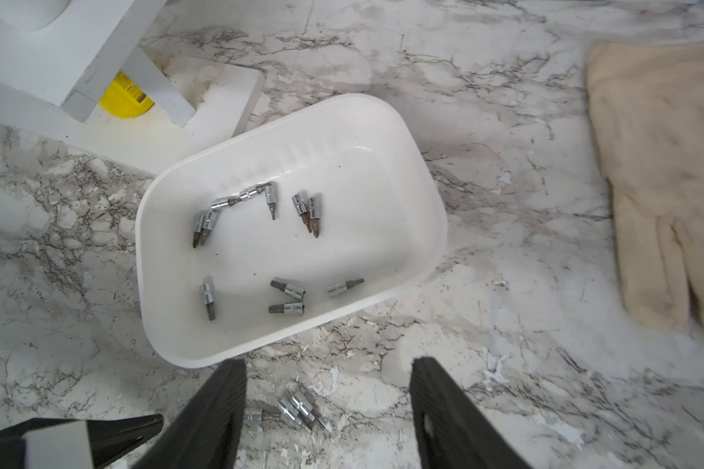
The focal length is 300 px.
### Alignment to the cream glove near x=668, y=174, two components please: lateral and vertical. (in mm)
Right by 286mm; up by 0mm.

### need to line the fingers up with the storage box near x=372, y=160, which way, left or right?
Right.

